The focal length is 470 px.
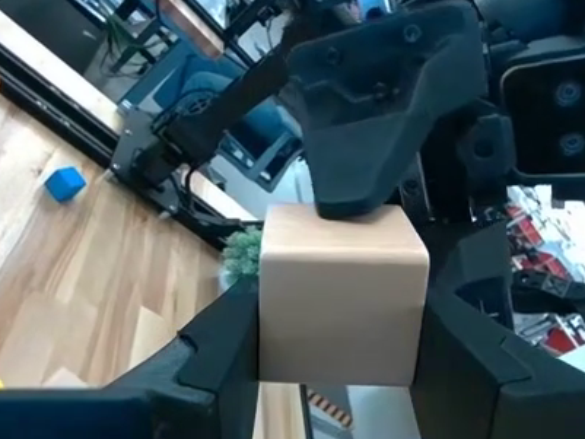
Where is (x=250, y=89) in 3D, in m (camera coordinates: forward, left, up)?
(0.614, 0.055, 0.169)

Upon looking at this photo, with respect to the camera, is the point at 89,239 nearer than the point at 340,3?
No

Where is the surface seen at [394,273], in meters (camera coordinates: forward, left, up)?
(0.089, -0.019, -0.010)

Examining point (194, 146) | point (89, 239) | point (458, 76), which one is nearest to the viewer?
point (458, 76)

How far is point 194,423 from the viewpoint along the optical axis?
48mm

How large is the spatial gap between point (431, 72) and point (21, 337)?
45.2cm

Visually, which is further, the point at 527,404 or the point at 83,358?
the point at 83,358

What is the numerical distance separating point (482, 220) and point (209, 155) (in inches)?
22.19

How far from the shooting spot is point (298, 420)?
715 mm

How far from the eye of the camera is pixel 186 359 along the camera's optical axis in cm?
6.6

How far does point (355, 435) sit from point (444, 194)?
7.761 feet

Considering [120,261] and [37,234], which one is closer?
[37,234]

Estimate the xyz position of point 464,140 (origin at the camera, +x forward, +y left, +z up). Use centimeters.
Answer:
(18.8, -6.8, 3.1)

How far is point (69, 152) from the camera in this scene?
26.11 inches

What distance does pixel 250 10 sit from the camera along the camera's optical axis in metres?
1.936

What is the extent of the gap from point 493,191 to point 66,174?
53.9 cm

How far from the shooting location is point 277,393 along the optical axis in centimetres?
71.7

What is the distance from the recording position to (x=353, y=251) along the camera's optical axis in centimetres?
8.9

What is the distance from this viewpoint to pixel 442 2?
0.156 m

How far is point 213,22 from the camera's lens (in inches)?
65.91

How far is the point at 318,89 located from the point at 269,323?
10.6cm

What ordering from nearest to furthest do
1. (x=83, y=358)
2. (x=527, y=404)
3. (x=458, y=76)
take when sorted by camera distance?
(x=527, y=404)
(x=458, y=76)
(x=83, y=358)

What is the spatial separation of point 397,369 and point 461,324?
0.019 meters
